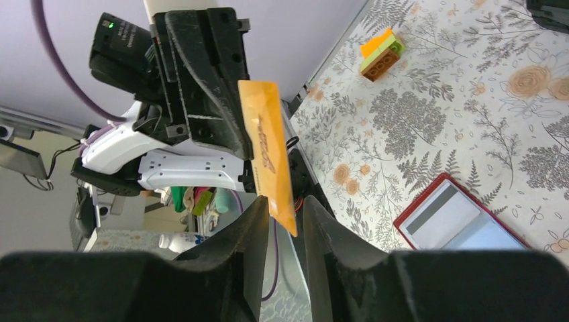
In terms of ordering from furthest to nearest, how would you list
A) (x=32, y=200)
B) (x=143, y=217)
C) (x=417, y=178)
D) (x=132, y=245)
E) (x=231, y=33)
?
(x=143, y=217)
(x=132, y=245)
(x=32, y=200)
(x=417, y=178)
(x=231, y=33)

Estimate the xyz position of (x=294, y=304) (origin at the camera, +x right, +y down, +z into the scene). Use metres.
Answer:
(0.013, 0.270, 0.558)

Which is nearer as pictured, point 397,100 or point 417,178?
point 417,178

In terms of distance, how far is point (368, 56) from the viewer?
53.1cm

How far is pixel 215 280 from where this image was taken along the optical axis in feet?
0.152

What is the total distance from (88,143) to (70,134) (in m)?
0.355

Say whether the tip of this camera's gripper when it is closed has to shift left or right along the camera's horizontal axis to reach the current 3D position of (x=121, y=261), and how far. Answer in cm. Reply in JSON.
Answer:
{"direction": "left", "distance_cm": 1.8}

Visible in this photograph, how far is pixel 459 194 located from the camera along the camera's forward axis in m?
0.361

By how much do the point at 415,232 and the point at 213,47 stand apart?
0.343m

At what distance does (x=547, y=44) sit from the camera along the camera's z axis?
0.336 metres

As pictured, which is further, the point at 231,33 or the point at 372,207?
the point at 372,207

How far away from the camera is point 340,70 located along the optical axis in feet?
2.098

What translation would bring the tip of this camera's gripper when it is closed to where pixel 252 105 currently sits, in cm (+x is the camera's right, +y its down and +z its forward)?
(-1.8, -5.0, 1.0)

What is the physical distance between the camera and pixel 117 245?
6.967 feet

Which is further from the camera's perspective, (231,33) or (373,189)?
(373,189)

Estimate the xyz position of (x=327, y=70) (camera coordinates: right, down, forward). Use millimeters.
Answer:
(94, -220, 681)

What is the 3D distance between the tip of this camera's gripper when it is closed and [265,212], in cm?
2.8

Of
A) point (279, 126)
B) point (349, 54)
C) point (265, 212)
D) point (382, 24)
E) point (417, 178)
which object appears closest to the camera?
point (265, 212)

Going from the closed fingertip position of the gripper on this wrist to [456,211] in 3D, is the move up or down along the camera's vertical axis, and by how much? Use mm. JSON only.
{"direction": "down", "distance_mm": 41}

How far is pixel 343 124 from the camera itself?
0.587 meters

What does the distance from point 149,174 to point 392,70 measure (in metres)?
0.479

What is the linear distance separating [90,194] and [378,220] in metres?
0.678

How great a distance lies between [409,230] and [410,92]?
22.3 centimetres

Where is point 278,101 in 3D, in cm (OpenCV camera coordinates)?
(-0.4, -3.1, 14.6)

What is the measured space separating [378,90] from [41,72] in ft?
2.353

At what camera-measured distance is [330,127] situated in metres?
0.617

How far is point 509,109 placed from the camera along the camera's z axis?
0.349 m
